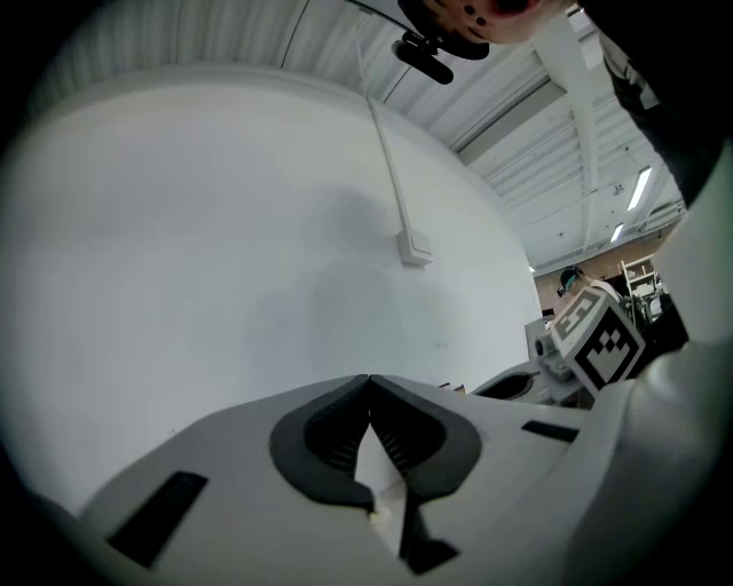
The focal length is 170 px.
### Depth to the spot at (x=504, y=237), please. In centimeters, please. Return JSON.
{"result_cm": 105.2}

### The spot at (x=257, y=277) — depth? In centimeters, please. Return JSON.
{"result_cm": 24.8}

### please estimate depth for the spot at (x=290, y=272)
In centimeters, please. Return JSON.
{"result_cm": 27.8}

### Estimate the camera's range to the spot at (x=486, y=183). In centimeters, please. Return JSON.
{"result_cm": 131.4}

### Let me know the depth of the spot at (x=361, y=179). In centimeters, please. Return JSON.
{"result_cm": 42.8}

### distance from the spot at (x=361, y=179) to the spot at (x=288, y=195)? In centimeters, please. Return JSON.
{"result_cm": 22.1}

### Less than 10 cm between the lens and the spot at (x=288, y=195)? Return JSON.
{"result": false}

